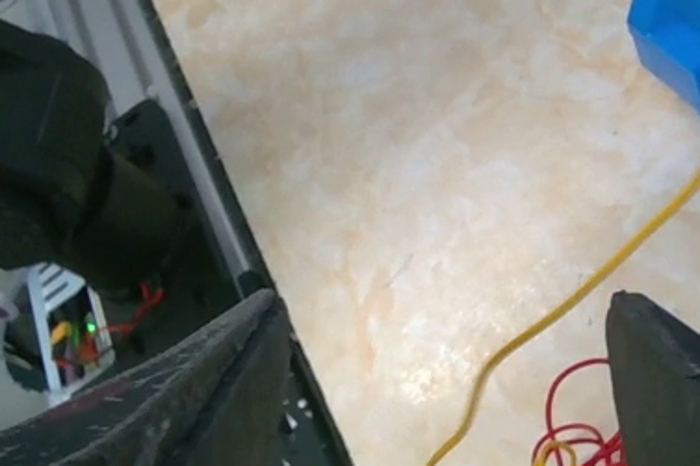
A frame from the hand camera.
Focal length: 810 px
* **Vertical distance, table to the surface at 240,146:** 0 inches
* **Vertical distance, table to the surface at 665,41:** 2 inches
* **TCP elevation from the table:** 7 inches
